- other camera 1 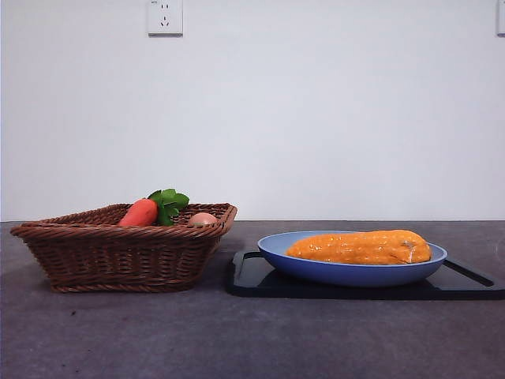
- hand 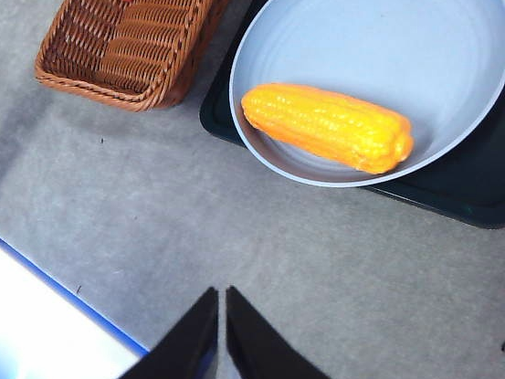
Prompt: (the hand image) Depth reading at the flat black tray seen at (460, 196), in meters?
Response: 0.270

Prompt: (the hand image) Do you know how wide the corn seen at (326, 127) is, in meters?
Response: 0.045

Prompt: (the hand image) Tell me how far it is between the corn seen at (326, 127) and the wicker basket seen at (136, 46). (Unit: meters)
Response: 0.273

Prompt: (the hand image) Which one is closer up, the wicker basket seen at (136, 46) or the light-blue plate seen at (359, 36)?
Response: light-blue plate

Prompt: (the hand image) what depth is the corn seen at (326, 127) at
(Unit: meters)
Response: 0.282

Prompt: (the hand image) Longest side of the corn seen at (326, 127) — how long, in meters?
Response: 0.134

